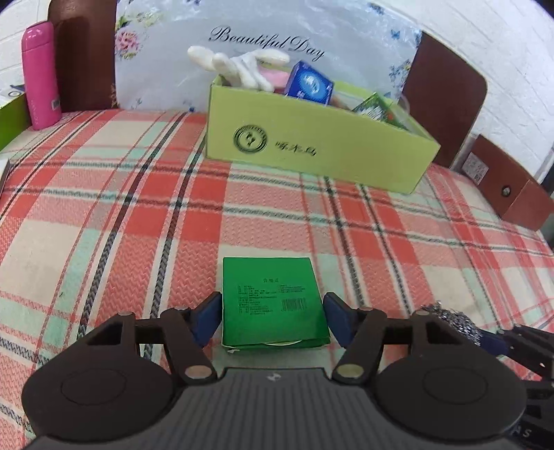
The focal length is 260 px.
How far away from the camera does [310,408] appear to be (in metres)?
0.047

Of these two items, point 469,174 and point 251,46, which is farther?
point 469,174

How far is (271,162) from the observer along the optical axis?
284 millimetres

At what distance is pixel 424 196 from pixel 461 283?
0.155 metres

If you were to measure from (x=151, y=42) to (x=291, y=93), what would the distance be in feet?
0.798

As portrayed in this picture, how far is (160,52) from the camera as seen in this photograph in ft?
0.955

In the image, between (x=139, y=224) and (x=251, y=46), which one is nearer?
(x=139, y=224)

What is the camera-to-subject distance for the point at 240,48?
0.308m

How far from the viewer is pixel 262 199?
25.0 centimetres

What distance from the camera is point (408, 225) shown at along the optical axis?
0.928ft

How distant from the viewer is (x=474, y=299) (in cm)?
22.7

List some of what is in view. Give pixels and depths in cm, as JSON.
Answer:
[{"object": "yellow-green carton", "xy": [311, 148], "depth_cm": 27.1}, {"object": "blue packet", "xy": [309, 82], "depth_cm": 27.0}, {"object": "flat green box", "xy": [270, 301], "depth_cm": 14.1}, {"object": "green packet", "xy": [374, 107], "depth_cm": 26.8}, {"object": "plaid sheet", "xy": [138, 207], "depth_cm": 21.1}]

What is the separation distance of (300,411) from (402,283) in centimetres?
20.8

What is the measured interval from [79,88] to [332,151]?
1.455 ft

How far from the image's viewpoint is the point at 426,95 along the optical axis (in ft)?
1.186

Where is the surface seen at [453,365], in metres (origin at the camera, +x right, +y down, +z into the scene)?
(0.051, 0.037, 0.052)

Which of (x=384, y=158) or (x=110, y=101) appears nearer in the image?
(x=384, y=158)

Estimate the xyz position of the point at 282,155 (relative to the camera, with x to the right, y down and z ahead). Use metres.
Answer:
(0.010, -0.088, 0.277)
